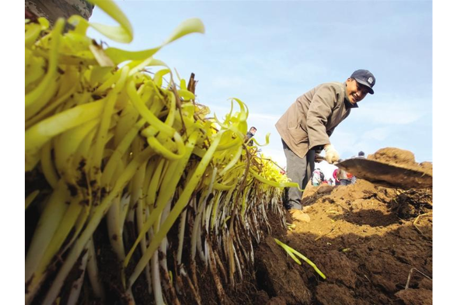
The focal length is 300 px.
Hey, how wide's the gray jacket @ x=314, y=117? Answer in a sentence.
I'd say 0.49m.
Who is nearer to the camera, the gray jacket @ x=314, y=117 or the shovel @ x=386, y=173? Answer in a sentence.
The shovel sits closer.
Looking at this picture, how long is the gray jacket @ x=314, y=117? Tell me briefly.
Somewhere around 0.83m.
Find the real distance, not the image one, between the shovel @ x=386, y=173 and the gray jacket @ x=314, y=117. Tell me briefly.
About 1.02m, straight-line.
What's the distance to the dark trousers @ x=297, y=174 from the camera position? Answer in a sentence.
The depth is 3.05m.
